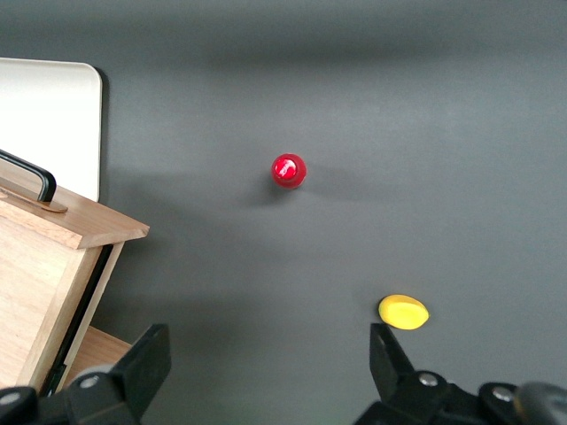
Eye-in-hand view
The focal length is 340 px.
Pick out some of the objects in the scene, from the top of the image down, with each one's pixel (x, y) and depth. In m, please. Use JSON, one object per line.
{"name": "white tray", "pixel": [50, 112], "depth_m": 0.619}
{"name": "red ball", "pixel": [289, 170], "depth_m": 0.448}
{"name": "wooden box", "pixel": [56, 268], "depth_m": 0.381}
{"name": "yellow round object", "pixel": [401, 312], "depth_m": 0.596}

